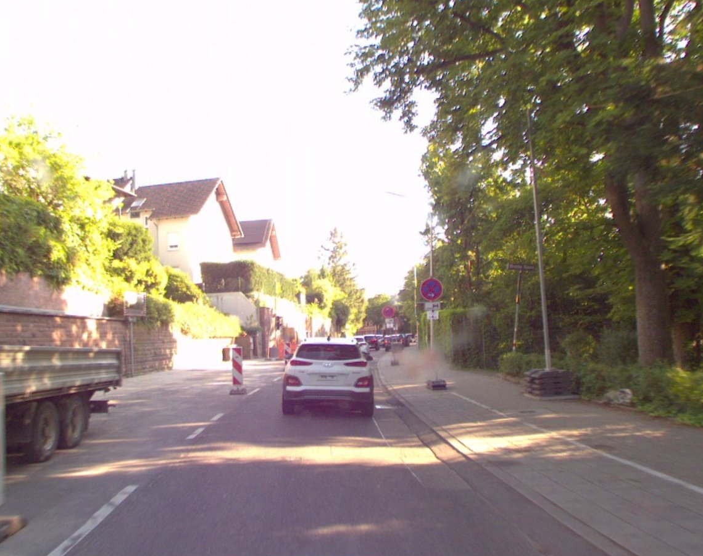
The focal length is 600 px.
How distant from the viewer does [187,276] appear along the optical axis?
45.1 m

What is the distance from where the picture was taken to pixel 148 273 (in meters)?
36.7

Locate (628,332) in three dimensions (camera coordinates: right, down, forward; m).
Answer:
(6.50, 1.36, 15.29)

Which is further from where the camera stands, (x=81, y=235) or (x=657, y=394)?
(x=81, y=235)

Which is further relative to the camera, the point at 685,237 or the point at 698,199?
the point at 685,237

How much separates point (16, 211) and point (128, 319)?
23.6 ft

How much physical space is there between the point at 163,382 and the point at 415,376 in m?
9.03

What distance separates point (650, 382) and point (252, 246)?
60.2 m

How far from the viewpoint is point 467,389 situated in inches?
610

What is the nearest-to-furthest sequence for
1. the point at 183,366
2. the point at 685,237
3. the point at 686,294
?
the point at 685,237
the point at 686,294
the point at 183,366

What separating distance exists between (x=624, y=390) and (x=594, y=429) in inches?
116

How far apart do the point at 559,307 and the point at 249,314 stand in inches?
926

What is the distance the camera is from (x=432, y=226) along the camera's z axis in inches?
1223

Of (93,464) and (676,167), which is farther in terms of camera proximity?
(676,167)

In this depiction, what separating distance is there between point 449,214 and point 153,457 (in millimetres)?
22102

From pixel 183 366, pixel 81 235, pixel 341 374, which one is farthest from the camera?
pixel 183 366

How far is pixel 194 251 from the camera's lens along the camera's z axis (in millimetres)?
48518

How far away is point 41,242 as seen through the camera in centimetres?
1758

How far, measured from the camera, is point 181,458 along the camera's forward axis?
714 centimetres

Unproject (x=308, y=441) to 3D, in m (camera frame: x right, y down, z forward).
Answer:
(-0.68, 2.39, 8.66)

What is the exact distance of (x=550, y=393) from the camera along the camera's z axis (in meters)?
12.7

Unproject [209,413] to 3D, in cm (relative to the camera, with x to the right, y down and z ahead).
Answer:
(-292, 271, 1164)

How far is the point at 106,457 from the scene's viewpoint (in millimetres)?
7346
